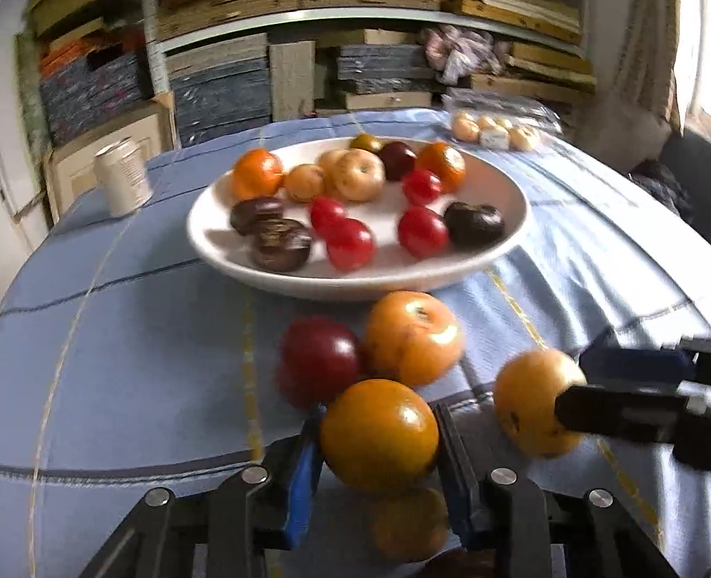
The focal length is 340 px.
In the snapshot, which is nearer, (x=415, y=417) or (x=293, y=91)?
(x=415, y=417)

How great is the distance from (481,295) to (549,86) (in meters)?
1.502

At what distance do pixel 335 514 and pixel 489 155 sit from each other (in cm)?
43.9

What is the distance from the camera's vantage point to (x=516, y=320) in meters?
0.178

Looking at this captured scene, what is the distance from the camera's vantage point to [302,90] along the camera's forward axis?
114.9 cm

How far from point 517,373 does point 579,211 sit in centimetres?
27.0

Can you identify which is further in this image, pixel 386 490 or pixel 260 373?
pixel 260 373

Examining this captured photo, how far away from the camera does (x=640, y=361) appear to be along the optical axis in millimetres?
104

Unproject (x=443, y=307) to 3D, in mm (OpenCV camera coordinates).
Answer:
(39, 8, 143)

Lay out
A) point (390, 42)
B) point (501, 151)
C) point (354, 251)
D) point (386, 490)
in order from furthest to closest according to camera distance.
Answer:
point (390, 42) > point (501, 151) > point (354, 251) > point (386, 490)

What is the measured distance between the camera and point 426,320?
135 mm

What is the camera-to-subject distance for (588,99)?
1.144 metres

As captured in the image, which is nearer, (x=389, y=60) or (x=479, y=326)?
(x=479, y=326)

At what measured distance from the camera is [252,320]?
18.8cm

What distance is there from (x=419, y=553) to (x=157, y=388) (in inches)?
5.95

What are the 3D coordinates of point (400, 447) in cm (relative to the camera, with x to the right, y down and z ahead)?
(1.2, 4.4, 8.5)

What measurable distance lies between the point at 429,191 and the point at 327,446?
0.683 feet

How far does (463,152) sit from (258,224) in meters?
0.210

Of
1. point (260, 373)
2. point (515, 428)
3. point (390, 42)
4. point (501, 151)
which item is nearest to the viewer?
point (515, 428)

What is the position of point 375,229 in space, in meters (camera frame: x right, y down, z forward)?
(0.014, -0.043, 0.240)

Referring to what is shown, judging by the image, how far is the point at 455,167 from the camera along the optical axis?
26.2 cm

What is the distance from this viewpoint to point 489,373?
0.501 ft

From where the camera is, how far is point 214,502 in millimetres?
61
